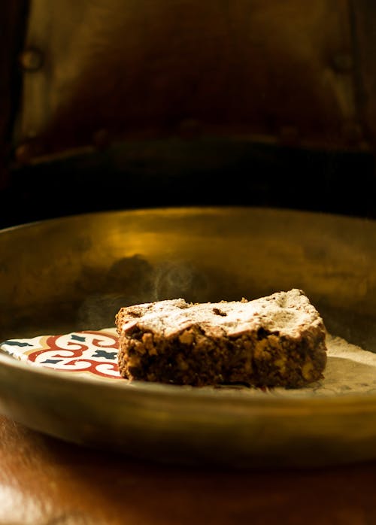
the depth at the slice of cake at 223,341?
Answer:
I'd say 46.9 centimeters.
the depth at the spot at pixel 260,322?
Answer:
I'd say 47.7 centimeters.
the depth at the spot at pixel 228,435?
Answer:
I'd say 37.2 centimeters.
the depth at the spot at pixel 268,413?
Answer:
I'd say 36.8 centimeters.
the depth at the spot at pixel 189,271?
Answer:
I'd say 59.3 centimeters.
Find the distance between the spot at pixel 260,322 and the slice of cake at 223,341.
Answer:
About 2.0 centimeters apart.
